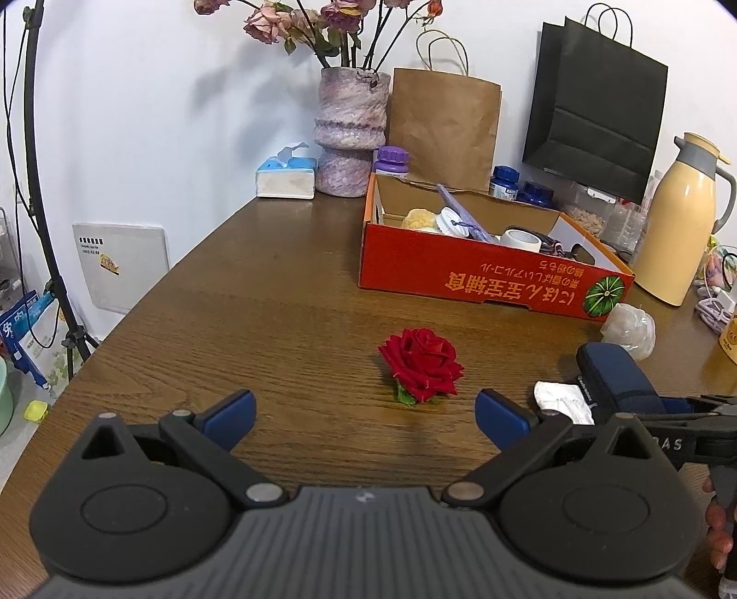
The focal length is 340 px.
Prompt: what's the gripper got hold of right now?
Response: Nothing, its jaws are open and empty.

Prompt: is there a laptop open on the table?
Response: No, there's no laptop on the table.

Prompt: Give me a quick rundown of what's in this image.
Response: A dark gripper is open over a brown wooden table with a red rose on it, and behind that are a red cardboard box of odds and ends, a vase of flowers, paper bags and a yellow jug.

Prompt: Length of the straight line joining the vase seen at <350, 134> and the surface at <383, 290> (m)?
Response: 0.330 m

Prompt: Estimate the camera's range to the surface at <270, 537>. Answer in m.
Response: 0.045 m

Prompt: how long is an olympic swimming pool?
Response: 50 metres

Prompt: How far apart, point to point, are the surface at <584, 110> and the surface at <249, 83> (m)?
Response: 0.667 m

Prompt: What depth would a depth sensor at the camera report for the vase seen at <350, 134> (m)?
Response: 0.525 m

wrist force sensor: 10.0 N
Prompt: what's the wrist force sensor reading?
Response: The wrist force sensor reads 10.0 N.

